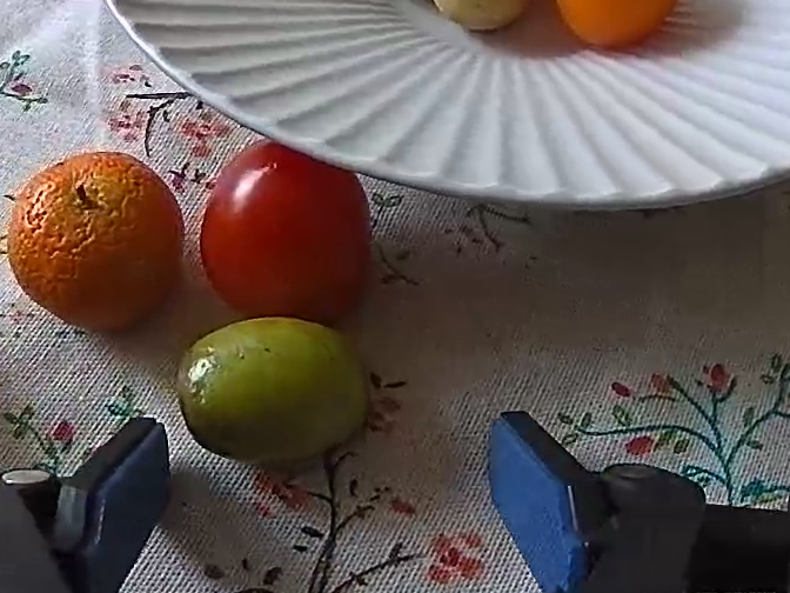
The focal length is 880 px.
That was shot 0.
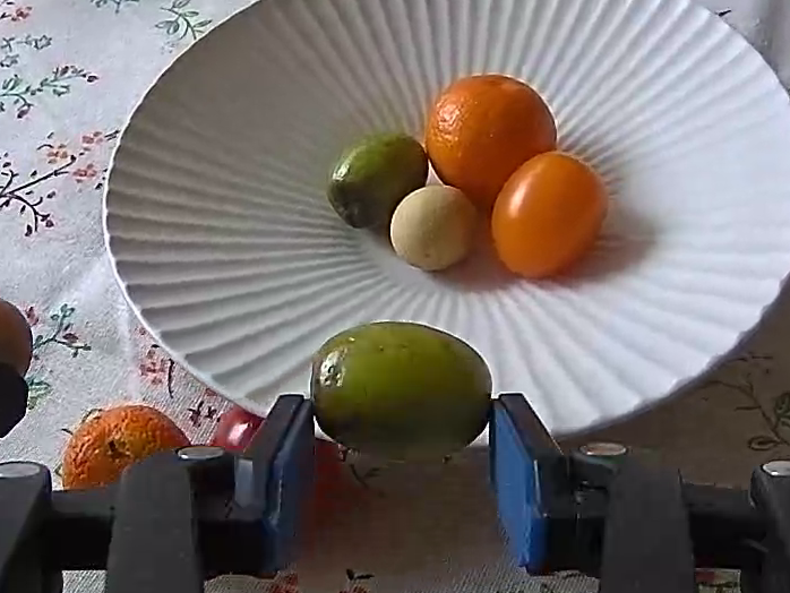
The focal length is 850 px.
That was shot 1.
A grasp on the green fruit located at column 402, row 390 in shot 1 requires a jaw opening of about 31 mm.
